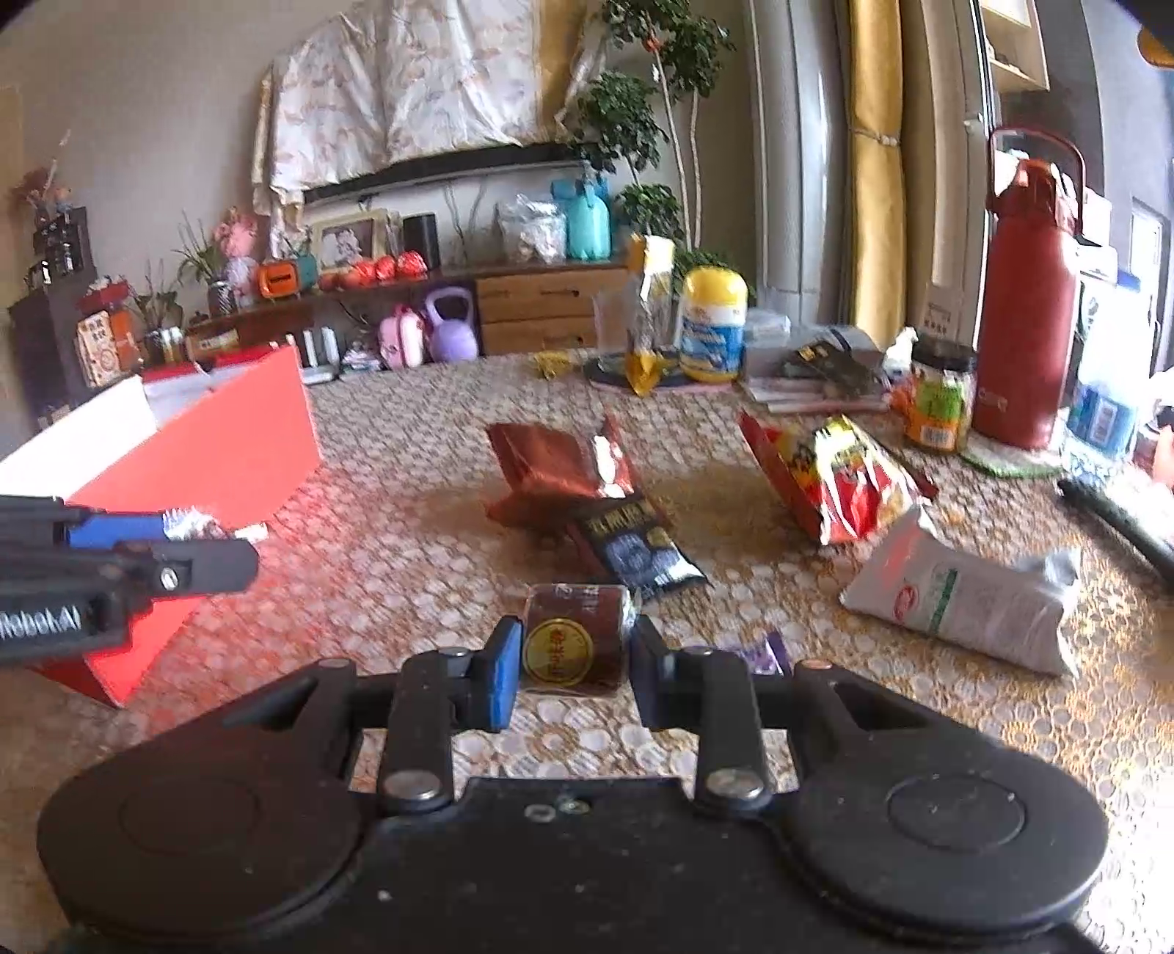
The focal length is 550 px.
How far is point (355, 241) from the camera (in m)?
1.69
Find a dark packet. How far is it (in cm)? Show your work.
Position in the image: (621, 538)
Edge pixels: (599, 577), (665, 528)
Size in the image = √((665 − 599)² + (577 − 528)²) = 82 px
Physical size ≈ 3.9 cm
Distance = focal length × physical size / size in the image = 550 × 3.9 / 82 = 26.2 cm
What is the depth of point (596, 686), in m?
0.12
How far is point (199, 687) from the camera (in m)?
0.21
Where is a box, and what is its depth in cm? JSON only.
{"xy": [226, 442], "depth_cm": 28.6}
